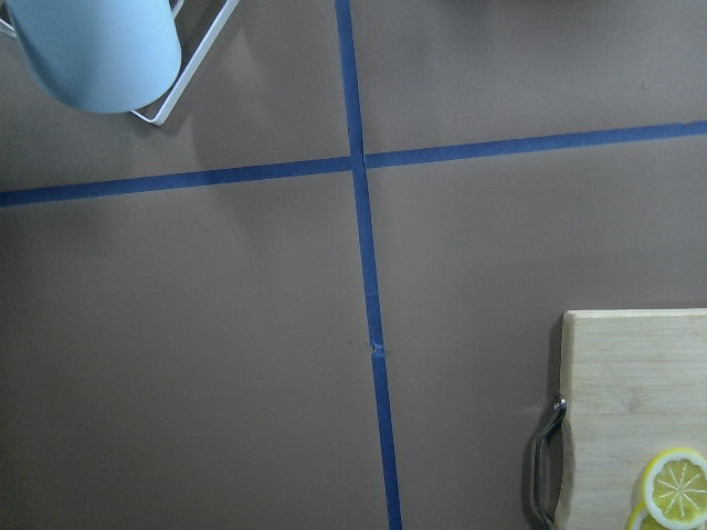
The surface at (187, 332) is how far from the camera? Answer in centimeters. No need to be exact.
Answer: 37 cm
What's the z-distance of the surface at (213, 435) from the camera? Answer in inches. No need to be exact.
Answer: 15 in
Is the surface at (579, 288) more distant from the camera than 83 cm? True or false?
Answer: False
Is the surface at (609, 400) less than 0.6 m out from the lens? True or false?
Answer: True
